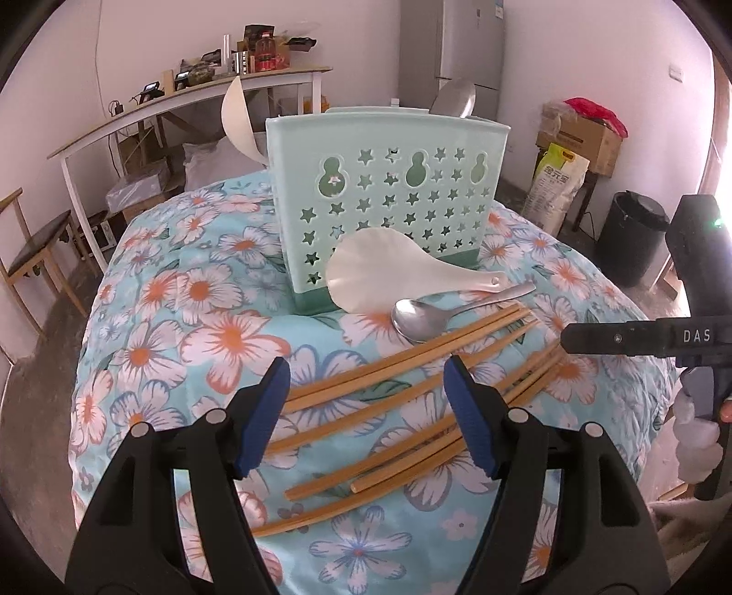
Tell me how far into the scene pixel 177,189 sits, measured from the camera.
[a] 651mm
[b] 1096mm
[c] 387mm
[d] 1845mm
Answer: b
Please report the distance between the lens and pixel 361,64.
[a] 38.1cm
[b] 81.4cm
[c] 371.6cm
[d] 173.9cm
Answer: d
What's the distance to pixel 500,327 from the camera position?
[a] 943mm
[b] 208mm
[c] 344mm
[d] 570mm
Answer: b
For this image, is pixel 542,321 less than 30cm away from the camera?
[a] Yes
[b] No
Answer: a
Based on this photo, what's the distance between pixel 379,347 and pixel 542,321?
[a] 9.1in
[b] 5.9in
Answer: b
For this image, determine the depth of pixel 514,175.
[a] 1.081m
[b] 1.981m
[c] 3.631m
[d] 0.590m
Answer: b
